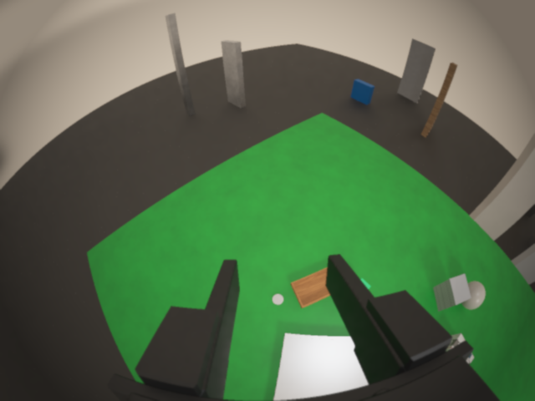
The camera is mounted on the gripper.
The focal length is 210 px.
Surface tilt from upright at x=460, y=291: 90 degrees
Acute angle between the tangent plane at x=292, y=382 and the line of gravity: 90 degrees
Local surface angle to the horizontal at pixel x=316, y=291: 0 degrees
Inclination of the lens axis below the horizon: 53 degrees
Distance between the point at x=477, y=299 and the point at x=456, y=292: 81mm
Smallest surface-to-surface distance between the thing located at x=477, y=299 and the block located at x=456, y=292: 8mm
